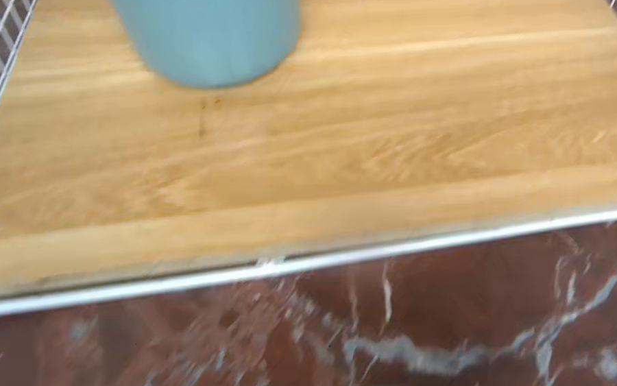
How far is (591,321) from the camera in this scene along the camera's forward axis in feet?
0.513

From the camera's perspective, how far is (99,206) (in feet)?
0.593

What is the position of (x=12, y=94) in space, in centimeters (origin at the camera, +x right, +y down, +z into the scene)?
(-12.0, -3.9, 21.0)

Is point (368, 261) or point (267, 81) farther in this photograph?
point (267, 81)

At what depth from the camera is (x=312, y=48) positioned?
0.215 metres

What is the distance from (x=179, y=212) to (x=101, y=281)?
3.3 cm

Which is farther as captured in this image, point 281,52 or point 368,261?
point 281,52

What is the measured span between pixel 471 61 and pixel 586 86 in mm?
54

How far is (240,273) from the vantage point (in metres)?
0.175

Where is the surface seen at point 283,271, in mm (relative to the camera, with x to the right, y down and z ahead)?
(-8, 26, 175)

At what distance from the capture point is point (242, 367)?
16.0cm

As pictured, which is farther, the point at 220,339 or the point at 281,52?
the point at 281,52

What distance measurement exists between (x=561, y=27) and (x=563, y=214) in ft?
0.338

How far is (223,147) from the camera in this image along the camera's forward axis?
19.0 cm

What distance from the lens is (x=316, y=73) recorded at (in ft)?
0.680

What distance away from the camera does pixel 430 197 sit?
0.565 ft

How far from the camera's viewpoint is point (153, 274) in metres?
0.174

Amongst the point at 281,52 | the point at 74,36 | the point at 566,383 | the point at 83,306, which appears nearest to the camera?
the point at 566,383

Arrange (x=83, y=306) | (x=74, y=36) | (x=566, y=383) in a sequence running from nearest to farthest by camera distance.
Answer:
(x=566, y=383)
(x=83, y=306)
(x=74, y=36)

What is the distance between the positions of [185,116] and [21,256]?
7.1 centimetres

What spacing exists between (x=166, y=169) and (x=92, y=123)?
0.039 meters

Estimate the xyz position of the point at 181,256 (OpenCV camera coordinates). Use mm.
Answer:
(-42, 19, 169)
